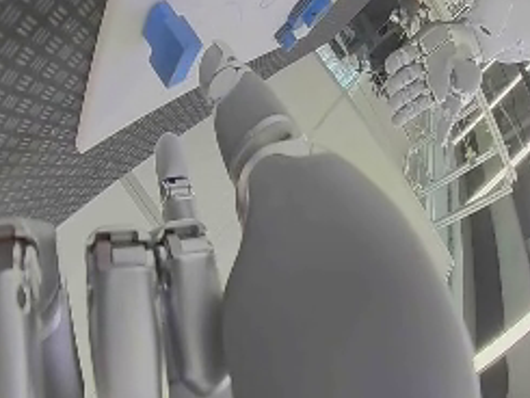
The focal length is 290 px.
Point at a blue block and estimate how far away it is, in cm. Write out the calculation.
Location: (174, 46)
Edges: (149, 55), (190, 28)
Span in the image = √((190 - 149)² + (55 - 28)²) = 49 px
Real span ≈ 2.1 cm
Distance = focal length · real span / span in the image = 290 · 2.1 / 49 = 12.4 cm
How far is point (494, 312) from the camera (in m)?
1.991
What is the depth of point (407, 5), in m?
1.576
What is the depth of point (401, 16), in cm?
156.9
